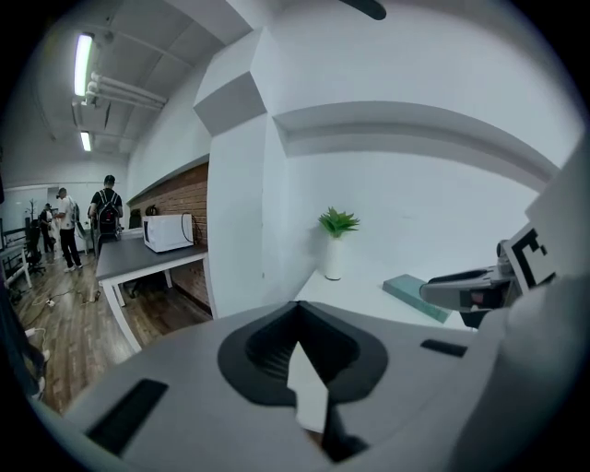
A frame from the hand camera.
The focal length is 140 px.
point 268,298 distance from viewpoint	0.622 m
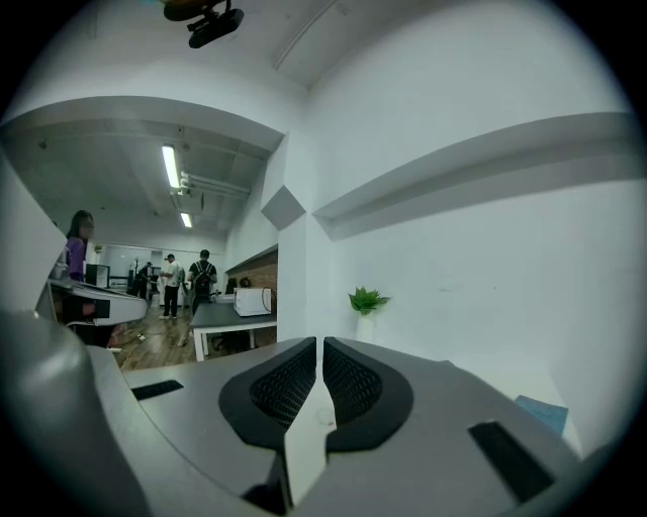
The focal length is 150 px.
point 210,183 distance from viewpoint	2.044 m
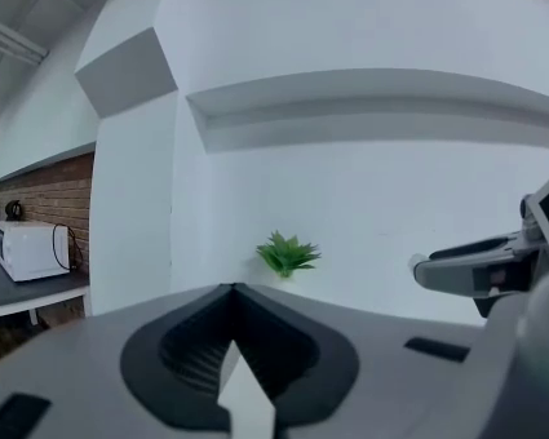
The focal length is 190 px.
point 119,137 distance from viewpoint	0.464 m
